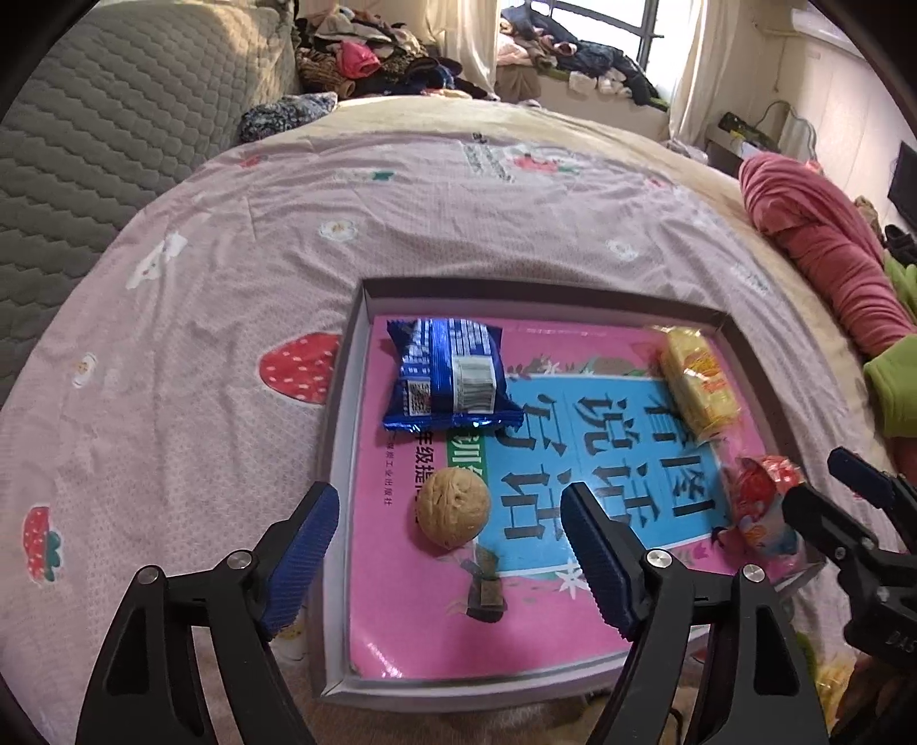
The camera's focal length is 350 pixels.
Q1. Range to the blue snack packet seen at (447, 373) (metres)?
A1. about 0.179 m

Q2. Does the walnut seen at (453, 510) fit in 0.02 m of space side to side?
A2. no

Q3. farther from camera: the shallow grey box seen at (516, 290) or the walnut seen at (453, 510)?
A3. the shallow grey box

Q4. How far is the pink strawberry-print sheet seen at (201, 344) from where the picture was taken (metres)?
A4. about 0.207 m

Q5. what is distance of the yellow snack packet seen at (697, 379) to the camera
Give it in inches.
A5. about 7.6 in

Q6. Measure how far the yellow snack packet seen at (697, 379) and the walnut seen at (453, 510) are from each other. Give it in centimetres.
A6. about 17.8 cm

